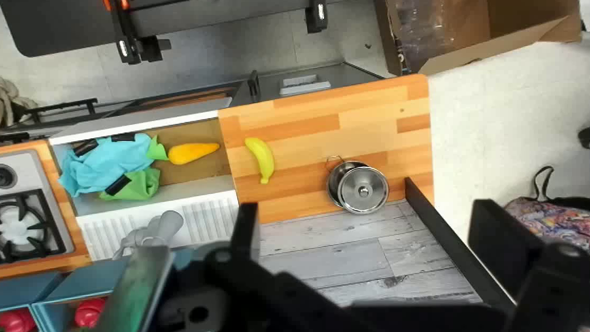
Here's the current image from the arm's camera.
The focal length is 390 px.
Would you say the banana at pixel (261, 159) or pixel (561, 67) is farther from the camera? pixel (561, 67)
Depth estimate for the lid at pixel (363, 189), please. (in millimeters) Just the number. 737
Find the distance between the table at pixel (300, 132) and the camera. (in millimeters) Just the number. 746
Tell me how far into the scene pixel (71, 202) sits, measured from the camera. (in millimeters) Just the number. 825
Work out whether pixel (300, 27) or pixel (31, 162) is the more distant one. pixel (300, 27)
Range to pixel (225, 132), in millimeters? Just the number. 747
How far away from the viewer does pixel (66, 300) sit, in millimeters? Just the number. 723
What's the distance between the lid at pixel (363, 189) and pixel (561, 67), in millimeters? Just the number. 979
